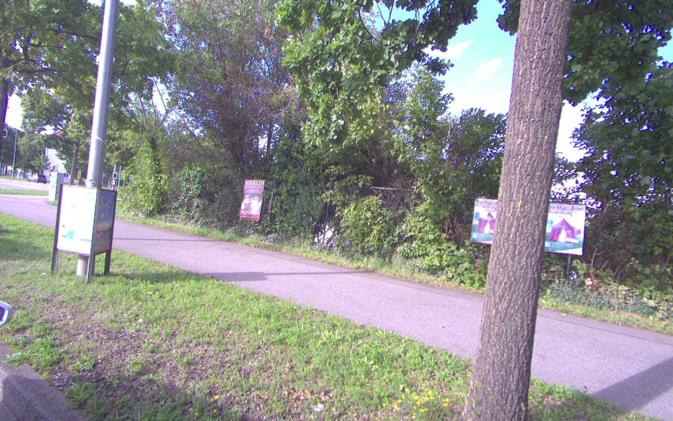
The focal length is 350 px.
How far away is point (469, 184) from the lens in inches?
308

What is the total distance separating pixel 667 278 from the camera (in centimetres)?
565

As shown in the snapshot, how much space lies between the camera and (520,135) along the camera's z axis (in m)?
1.99

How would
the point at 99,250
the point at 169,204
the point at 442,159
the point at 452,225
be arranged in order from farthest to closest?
the point at 169,204 > the point at 452,225 > the point at 442,159 > the point at 99,250

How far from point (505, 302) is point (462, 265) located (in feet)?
3.63

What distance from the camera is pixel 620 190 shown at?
20.9ft

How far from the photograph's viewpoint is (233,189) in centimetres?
1120

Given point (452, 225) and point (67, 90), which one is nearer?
point (452, 225)

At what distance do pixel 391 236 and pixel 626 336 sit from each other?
14.3 feet

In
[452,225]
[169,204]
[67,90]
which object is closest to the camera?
[452,225]

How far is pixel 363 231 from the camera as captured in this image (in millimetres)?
8068

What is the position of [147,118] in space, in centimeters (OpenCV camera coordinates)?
(-714, -365, 1298)

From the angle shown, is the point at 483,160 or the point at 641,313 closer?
the point at 641,313

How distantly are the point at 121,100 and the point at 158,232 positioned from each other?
4.00 metres

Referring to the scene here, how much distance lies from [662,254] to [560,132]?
5792 mm

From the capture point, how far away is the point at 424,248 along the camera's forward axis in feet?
24.2

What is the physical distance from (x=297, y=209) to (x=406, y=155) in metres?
3.38

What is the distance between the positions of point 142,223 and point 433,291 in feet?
35.2

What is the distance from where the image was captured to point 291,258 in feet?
27.3

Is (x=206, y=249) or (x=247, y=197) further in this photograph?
(x=247, y=197)

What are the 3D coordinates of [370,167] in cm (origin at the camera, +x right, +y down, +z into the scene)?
(96, -151, 1037)

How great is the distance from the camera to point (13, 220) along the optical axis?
30.9 ft

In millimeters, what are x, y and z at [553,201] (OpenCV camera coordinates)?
(1230, -99, 1971)
